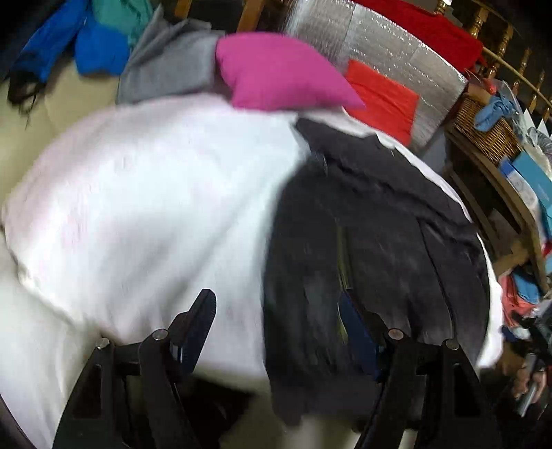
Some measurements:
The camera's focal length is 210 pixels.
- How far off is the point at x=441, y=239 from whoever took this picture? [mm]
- 317 millimeters
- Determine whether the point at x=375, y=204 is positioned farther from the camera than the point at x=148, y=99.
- no
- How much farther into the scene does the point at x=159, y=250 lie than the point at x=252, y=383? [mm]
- 32 millimeters
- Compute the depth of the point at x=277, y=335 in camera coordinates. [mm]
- 171 millimeters
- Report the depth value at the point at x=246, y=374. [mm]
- 159 millimeters
